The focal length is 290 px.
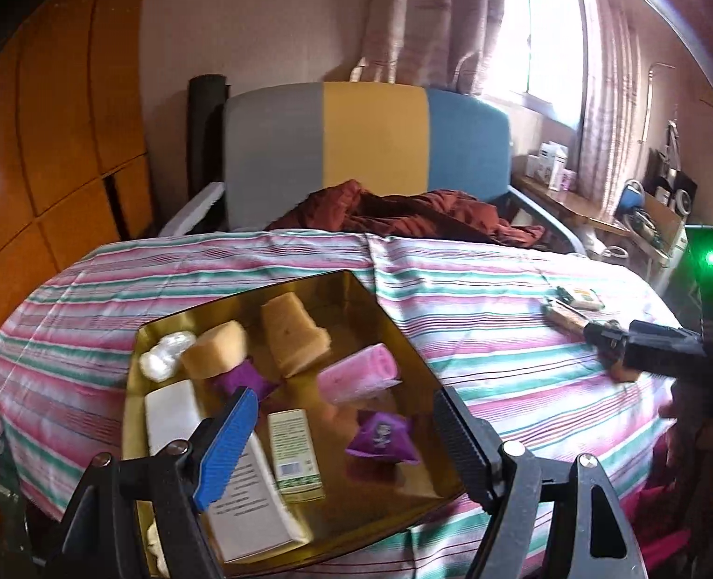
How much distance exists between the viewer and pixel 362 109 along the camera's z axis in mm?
888

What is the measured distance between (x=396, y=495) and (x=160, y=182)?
155.2 cm

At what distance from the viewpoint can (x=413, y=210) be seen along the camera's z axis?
2.175 ft

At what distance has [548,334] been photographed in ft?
1.189

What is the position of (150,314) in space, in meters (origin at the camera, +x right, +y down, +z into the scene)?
(-0.316, 0.033, 0.358)

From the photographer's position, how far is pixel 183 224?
671 mm

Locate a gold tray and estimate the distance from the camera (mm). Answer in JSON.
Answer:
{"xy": [361, 293], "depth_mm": 336}

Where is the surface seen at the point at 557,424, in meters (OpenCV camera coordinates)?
(0.229, 0.145, 0.237)

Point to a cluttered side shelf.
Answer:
[584, 205]

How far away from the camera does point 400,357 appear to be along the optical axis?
0.278 metres

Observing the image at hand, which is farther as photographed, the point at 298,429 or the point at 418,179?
the point at 418,179

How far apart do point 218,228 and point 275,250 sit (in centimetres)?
70.2

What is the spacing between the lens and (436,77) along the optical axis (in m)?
0.933

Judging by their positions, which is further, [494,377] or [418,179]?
[418,179]

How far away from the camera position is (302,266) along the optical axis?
45.5 centimetres

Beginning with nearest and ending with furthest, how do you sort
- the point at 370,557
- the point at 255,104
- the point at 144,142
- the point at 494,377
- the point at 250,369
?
the point at 370,557, the point at 250,369, the point at 494,377, the point at 255,104, the point at 144,142

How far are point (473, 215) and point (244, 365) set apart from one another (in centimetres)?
63.1

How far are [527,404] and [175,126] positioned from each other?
1553mm

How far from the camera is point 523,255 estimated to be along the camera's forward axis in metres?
0.552

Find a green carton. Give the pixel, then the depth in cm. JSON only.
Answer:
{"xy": [295, 447], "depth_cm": 19.2}

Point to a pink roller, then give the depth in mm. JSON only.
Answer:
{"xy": [358, 373], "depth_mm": 228}

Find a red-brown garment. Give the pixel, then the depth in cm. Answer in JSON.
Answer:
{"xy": [407, 214], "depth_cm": 66.5}
